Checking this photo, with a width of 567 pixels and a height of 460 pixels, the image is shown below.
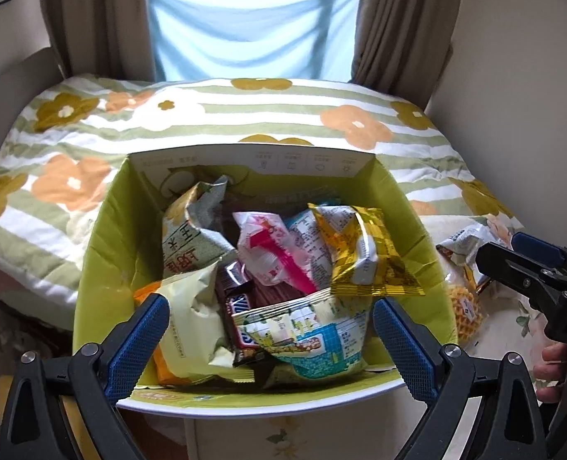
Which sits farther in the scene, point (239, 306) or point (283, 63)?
point (283, 63)

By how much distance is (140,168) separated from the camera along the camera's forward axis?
0.26 meters

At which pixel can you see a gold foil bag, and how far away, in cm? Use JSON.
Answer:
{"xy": [368, 254], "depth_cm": 18.7}

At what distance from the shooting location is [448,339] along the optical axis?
17.2cm

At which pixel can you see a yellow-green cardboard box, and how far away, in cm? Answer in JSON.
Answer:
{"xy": [107, 237], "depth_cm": 19.8}

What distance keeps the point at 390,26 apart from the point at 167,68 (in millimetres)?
1118

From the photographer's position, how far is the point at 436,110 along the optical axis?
1.11m

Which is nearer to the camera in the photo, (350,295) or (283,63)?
(350,295)

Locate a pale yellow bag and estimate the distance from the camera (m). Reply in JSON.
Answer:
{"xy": [186, 324], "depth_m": 0.185}

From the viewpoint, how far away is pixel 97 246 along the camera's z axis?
0.590 ft

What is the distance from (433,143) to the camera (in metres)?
0.90

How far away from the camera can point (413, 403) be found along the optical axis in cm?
23.5

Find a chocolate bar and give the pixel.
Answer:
[234, 322]

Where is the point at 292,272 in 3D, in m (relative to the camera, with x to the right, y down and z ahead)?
(0.007, 0.035, 0.207)

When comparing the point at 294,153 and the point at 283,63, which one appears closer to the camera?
the point at 294,153

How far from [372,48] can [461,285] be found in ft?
3.91

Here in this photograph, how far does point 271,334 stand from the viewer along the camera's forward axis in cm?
17.6

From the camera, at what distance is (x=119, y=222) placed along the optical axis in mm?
223

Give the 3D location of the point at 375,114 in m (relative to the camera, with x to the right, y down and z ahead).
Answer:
(0.392, -0.487, 0.953)

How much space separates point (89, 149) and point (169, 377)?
2.528 feet

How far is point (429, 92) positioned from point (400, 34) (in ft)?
1.22
